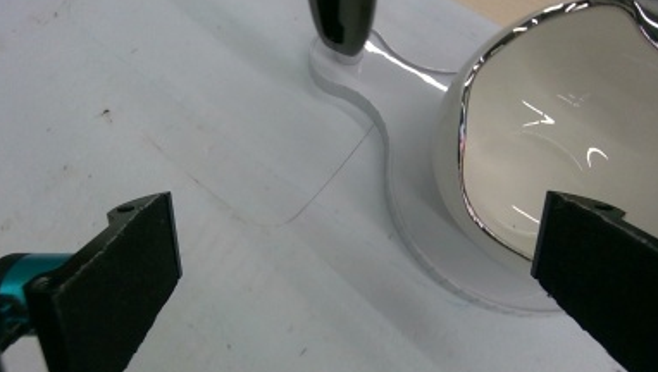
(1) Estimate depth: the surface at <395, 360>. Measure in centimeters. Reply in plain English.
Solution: The depth is 21.9 centimeters.
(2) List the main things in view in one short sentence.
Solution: A cream bowl with a shiny silver rim, a glossy pale base, a dark shiny object and two black gripper fingers are in view over a whitish surface.
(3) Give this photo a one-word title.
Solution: Tabletop
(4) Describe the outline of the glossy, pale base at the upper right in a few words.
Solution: Curvy with rounded edges
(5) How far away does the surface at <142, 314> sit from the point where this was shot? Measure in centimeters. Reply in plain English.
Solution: It's 7.6 centimeters away.
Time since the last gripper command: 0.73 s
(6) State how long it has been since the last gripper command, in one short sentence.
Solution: It has been 0.73 s since the last gripper command.
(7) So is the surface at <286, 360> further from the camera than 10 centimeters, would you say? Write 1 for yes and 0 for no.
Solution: 1
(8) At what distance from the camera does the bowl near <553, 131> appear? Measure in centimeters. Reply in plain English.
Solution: I'd say 23.1 centimeters.
